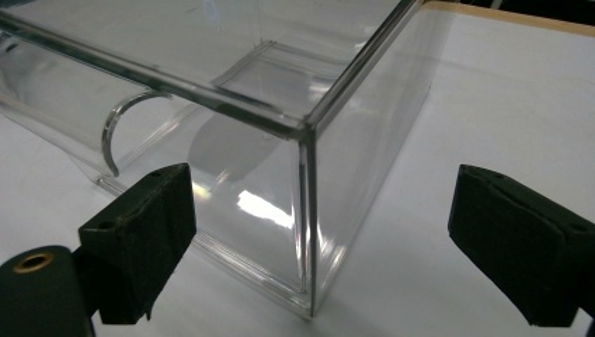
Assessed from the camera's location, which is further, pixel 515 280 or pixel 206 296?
pixel 206 296

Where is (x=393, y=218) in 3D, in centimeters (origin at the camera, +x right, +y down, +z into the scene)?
(5.3, 2.7, 16.6)

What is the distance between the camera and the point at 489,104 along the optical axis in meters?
0.223

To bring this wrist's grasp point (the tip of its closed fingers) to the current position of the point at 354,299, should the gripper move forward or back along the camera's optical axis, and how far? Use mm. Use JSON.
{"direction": "forward", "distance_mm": 28}

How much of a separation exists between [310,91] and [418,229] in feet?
0.434

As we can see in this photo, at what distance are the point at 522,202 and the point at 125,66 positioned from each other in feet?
0.318

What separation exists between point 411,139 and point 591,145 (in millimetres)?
113

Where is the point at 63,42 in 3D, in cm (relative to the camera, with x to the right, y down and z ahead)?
(-5.9, -3.1, 7.6)

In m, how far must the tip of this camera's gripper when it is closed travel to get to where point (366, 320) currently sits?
0.069

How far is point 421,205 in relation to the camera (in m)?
0.171

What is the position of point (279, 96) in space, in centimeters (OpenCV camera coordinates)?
(-1.3, -5.6, 23.7)

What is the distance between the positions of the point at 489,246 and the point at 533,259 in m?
0.012

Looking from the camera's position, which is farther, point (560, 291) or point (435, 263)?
point (435, 263)

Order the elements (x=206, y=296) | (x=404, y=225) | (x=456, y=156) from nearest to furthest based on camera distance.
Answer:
(x=206, y=296)
(x=404, y=225)
(x=456, y=156)

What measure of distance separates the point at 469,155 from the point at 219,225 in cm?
15.9

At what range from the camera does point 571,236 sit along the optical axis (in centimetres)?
6.2

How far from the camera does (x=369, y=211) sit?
169mm

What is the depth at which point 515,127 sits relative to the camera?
20.8 cm

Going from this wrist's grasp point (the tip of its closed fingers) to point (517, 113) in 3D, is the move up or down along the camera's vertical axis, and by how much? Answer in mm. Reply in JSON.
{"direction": "up", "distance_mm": 46}

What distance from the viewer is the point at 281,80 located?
25.0cm

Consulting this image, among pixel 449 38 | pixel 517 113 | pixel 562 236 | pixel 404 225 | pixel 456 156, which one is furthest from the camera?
pixel 449 38

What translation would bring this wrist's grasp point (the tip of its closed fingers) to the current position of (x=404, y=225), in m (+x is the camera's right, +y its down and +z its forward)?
(0.049, 0.024, 0.051)

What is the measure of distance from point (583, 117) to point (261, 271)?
24.2 centimetres

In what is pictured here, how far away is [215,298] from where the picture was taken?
14.3 centimetres

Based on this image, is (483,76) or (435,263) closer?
(435,263)

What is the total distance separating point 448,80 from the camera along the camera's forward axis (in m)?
0.243

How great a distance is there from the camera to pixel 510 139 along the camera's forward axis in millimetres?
200
